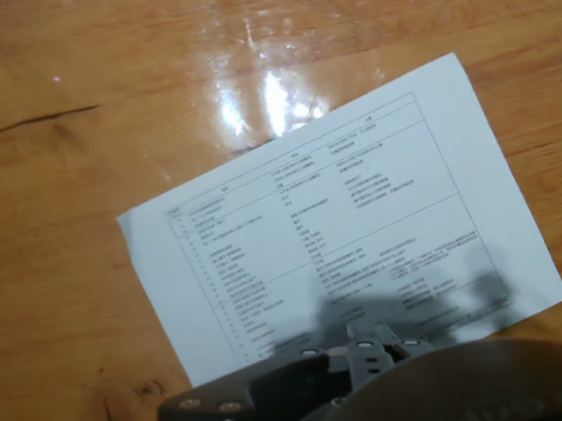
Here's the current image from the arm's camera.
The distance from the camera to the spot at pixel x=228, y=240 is 42.2 centimeters.
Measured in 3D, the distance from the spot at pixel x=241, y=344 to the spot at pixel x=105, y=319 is 11.2 centimeters.
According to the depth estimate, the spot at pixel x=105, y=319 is 42.8 centimeters from the camera.
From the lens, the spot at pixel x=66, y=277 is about 42.7 centimeters away.
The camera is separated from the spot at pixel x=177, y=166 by 42.2 centimeters.
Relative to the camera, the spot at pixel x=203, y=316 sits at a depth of 42.6 centimeters.
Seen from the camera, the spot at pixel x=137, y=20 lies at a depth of 41.7 centimeters.
